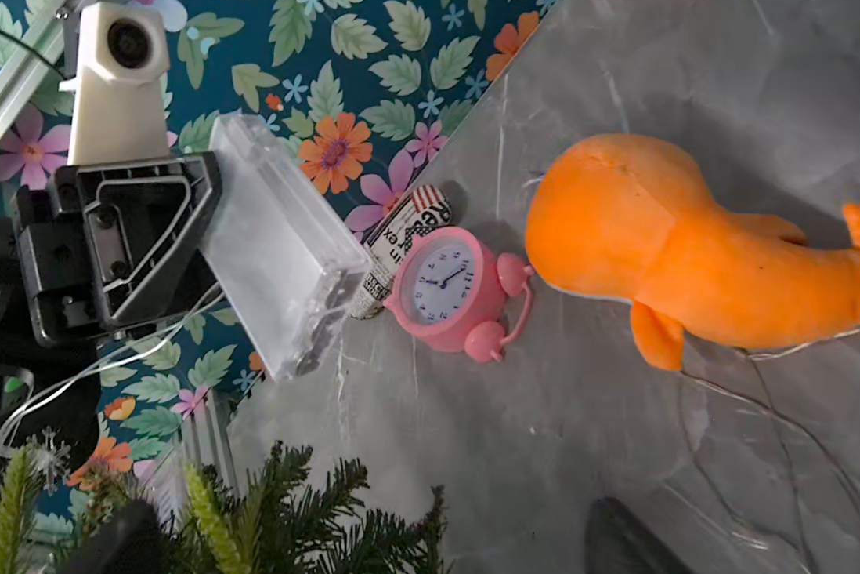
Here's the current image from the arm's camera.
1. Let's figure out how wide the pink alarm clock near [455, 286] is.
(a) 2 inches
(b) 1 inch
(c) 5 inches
c
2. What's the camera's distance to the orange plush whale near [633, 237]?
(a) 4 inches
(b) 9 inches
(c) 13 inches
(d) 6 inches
c
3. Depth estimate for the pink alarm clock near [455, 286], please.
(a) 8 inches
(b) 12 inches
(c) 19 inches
c
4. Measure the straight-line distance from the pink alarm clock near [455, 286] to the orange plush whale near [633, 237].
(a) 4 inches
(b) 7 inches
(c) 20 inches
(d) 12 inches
b
